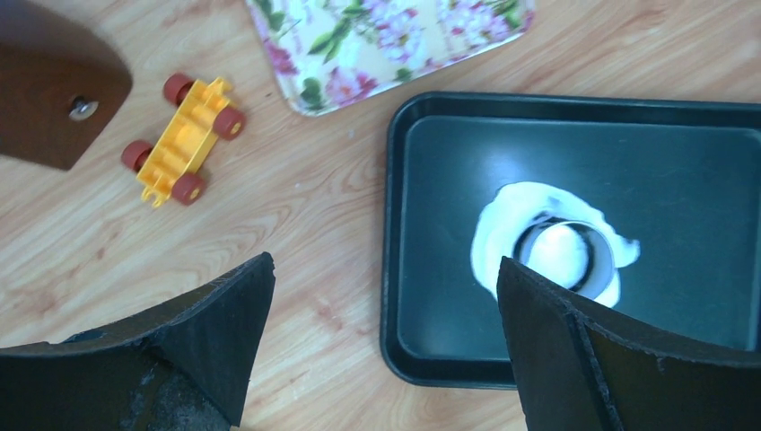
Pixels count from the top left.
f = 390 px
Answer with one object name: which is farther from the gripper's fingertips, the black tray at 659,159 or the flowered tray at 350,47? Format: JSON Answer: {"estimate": "black tray"}
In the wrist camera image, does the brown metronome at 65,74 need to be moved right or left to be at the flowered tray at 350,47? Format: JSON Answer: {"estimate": "right"}
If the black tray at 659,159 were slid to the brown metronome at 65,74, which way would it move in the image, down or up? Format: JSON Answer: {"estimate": "up"}
